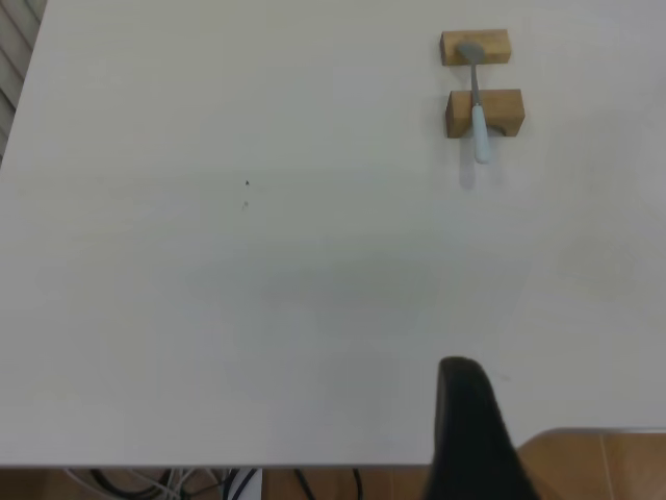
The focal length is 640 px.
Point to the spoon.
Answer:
(478,115)

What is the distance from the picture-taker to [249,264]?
512 mm

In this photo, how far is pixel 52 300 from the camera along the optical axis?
0.501 metres

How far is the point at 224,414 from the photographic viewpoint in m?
0.458

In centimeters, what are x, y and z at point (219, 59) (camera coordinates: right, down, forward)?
(-11.5, -18.8, 61.1)

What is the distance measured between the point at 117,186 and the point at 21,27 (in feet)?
0.771

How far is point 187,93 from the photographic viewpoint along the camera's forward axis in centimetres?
59.4

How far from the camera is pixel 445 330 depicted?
48.3 cm

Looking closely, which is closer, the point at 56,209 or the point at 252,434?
the point at 252,434

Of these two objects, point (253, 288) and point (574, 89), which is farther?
point (574, 89)

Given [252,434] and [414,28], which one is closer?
[252,434]

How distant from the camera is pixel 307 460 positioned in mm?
442

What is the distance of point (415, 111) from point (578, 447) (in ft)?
3.583

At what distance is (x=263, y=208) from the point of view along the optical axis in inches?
21.10

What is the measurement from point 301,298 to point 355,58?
0.826 feet

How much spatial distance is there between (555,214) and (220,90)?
319 mm

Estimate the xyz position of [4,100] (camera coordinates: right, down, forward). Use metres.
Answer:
(-0.315, -0.148, 0.605)

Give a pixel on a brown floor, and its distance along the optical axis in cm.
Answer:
(604,469), 138.7 cm

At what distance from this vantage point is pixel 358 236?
0.522 meters
